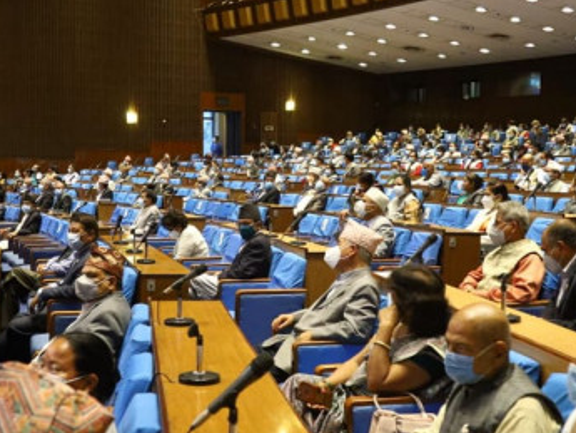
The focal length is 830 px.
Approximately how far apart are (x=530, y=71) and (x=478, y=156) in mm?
8334

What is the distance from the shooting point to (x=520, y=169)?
13803mm

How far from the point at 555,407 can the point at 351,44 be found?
21502 millimetres

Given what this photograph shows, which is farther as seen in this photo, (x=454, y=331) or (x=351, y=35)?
(x=351, y=35)

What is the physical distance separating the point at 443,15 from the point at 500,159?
418 cm

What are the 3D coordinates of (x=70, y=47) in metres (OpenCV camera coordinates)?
(-5.84, -4.51, 22.47)

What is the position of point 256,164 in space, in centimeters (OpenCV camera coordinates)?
(-76, -123, 1989)

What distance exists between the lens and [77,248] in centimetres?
653

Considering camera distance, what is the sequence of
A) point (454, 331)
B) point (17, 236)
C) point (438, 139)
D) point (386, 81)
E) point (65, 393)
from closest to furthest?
point (65, 393) < point (454, 331) < point (17, 236) < point (438, 139) < point (386, 81)

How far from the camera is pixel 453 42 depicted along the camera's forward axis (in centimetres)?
2193

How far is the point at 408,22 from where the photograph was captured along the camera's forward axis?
19.8 m

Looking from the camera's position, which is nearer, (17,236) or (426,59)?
(17,236)

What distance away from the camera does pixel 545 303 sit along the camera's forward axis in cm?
480

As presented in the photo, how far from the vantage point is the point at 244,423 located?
2422 millimetres

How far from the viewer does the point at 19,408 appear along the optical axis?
4.39 ft

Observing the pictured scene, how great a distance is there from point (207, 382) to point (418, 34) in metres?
19.2

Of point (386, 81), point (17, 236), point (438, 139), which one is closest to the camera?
point (17, 236)

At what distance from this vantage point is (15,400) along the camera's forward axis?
4.41 ft

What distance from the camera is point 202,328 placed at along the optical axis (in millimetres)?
3896

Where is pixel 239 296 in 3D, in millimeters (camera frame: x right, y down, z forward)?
(-317, 526, 5388)

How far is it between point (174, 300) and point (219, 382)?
2.31 metres

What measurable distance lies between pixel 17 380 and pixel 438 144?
1898 cm
